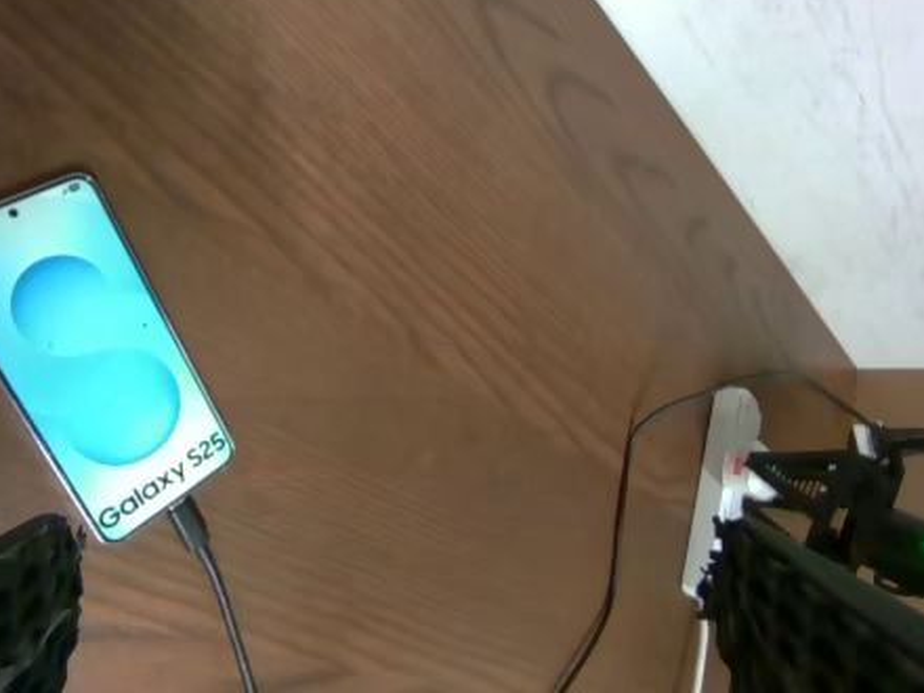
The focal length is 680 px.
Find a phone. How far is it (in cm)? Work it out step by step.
Position in the image: (34, 265)
Opposite edges: (9, 394), (158, 305)
Apparent size = √((158 − 9)² + (394 − 305)²) = 174 px
Real size ≈ 6.8 cm
Depth = focal length × real size ÷ apparent size = 680 × 6.8 ÷ 174 = 26.6 cm
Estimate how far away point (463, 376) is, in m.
0.44
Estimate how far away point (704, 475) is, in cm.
65.2
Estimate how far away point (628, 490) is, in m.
0.57
